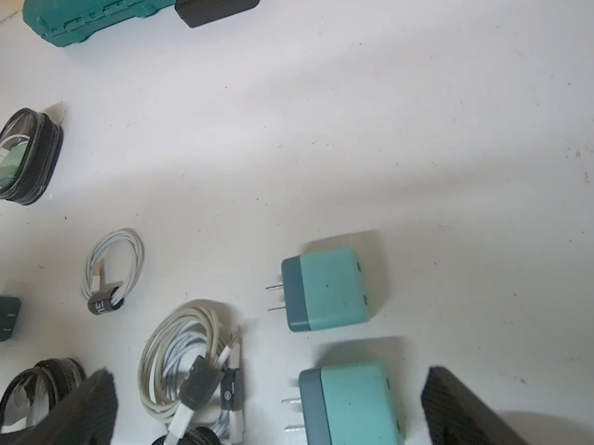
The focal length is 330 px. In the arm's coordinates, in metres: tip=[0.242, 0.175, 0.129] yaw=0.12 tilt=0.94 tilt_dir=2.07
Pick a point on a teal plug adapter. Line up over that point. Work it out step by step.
Teal plug adapter: pixel (322, 277)
Going straight down, the gripper lands at: (346, 370)
Offset right in the image ~ -0.010 m
Offset up in the image ~ 0.046 m
Image right, in the arm's axes = (cos(yaw), sin(yaw)) = (cos(0.12), sin(0.12)) = (0.993, 0.120)
Image up, in the arm's axes = (-sin(yaw), cos(yaw)) = (-0.120, 0.993)
Move = offset right * image right + offset up * image up = -0.010 * (0.993, 0.120) + 0.046 * (-0.120, 0.993) = (-0.015, 0.044) m
Goal = tip + move = (0.242, 0.175) + (-0.015, 0.044) = (0.227, 0.219) m
Length of the move = sqrt((-0.015)**2 + 0.044**2) = 0.046 m
Lined up before moving (within 0.02 m)? 0.046 >= 0.02, so no
